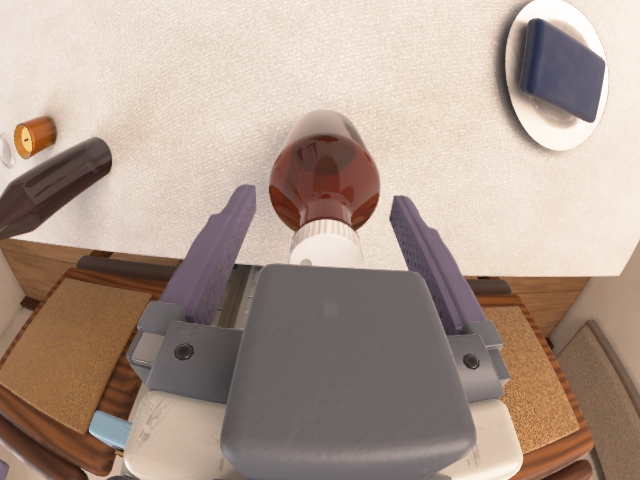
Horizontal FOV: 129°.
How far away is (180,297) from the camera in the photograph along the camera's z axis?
8.2cm

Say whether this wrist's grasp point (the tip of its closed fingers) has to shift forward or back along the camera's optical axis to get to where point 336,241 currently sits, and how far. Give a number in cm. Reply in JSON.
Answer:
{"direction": "back", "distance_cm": 1.8}

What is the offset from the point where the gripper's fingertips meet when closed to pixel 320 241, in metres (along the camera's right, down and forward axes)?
(-0.002, 0.023, -0.018)

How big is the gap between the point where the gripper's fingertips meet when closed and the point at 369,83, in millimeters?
257

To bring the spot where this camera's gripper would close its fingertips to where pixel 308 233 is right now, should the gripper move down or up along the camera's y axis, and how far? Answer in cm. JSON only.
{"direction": "down", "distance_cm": 1.9}

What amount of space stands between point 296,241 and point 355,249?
0.032m

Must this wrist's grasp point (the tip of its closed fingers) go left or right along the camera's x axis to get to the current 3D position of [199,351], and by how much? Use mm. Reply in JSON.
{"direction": "left", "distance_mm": 29}

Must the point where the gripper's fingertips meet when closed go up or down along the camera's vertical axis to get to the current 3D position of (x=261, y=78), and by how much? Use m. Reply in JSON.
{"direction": "up", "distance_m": 0.192}

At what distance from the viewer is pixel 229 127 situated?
36.8 cm

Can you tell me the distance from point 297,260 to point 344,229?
3.1 cm

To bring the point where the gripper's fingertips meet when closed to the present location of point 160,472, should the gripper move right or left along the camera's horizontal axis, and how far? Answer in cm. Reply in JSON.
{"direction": "left", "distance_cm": 3.0}

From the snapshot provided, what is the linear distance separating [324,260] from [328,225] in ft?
0.063

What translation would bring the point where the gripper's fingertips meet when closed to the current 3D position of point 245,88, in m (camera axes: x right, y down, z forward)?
(-0.103, -0.181, 0.171)

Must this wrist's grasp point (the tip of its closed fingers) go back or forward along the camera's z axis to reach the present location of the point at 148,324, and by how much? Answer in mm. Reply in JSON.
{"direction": "back", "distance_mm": 99}

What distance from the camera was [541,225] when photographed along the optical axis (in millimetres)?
449

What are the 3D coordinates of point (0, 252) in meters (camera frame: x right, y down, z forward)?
(-3.005, 0.118, 1.452)

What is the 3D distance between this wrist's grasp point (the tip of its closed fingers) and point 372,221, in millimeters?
296

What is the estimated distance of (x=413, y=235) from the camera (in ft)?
0.418

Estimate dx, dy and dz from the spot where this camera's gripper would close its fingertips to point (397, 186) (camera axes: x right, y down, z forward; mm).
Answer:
(115, -59, 250)

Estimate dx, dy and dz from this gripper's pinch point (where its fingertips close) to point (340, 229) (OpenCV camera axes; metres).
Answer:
(0.009, 0.017, -0.013)
